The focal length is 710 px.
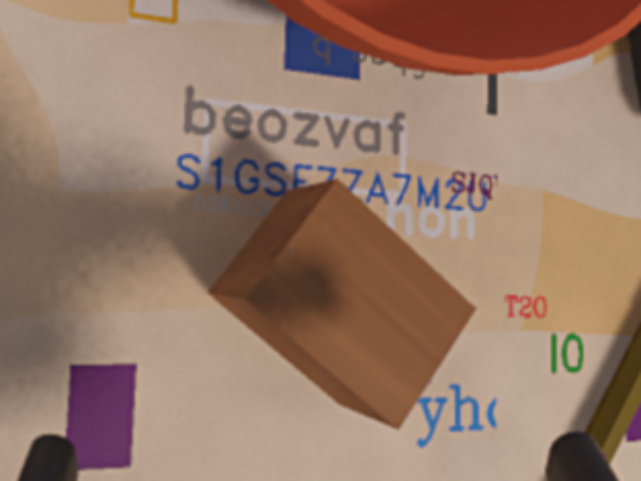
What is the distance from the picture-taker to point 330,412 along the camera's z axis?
0.20 m

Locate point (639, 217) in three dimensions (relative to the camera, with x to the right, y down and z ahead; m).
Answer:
(0.103, -0.008, 0.244)

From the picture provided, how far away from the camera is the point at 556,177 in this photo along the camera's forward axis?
0.23m

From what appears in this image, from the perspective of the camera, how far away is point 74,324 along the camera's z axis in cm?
16.7

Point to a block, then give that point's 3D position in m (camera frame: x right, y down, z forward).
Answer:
(345, 301), at (0.005, 0.014, 0.164)

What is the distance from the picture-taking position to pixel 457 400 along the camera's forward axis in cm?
21.2

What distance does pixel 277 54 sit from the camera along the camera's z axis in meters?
0.19

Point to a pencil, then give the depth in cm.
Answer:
(607, 430), 22.4 cm

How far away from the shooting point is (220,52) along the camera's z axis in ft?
0.60

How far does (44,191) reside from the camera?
6.48 inches

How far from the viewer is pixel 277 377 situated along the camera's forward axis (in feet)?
0.62

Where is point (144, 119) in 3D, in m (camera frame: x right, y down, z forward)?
(-0.045, -0.031, 0.175)
